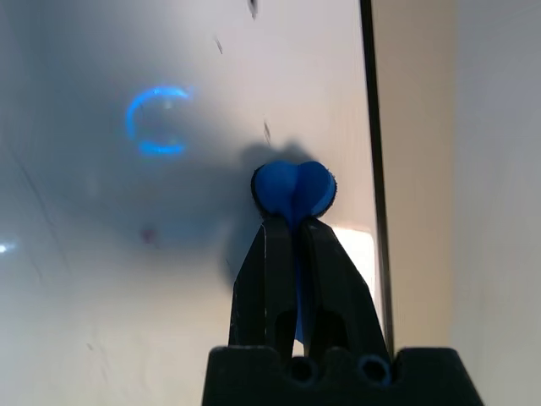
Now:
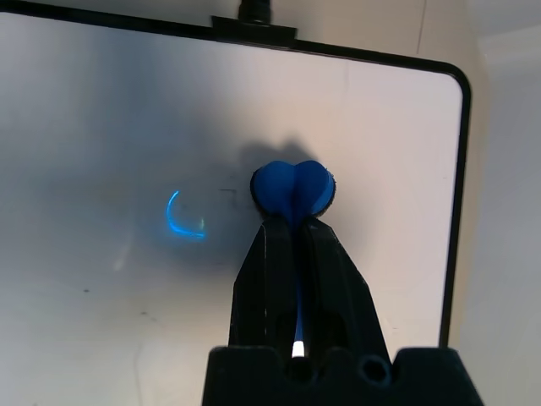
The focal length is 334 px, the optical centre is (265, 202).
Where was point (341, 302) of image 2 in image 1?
on the gripper
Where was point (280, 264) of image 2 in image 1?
on the gripper
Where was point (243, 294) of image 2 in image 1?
on the gripper
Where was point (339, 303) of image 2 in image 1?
on the gripper
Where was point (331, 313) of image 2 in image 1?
on the gripper
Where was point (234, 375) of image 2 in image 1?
on the gripper
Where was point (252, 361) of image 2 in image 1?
on the gripper
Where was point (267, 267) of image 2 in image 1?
on the gripper
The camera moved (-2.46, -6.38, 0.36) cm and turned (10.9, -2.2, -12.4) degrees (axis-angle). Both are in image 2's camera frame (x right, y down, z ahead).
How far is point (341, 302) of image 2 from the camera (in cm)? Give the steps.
In image 1: it moves with the camera, so can't triangulate
Depth by eye ≈ 8.1 cm
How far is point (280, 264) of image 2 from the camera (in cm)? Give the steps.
In image 1: it moves with the camera, so can't triangulate
Depth by eye ≈ 9.0 cm
